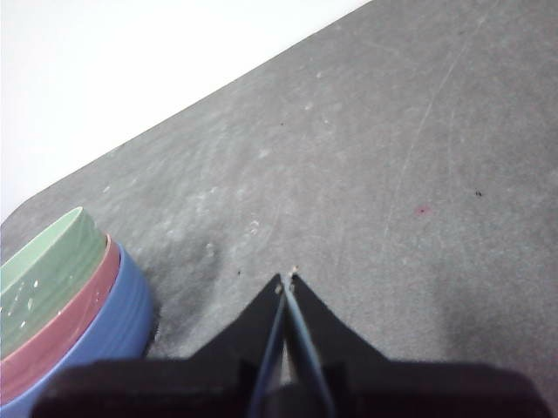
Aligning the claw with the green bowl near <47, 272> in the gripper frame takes 14.6 cm left and 5.2 cm down.
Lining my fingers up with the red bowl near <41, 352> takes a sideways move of 15.3 cm left.
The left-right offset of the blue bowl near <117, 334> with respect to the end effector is 12.1 cm left.
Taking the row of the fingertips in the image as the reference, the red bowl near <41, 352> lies below it.
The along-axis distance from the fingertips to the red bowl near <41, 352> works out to 8.2 cm.
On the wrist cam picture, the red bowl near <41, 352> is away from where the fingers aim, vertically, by 10.1 cm down.
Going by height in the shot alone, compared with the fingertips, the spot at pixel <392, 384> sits lower.
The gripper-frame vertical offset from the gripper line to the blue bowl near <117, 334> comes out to 11.5 cm down.
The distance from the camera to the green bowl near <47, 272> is 24.3 cm.
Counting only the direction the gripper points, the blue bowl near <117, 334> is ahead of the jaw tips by 11.6 cm.
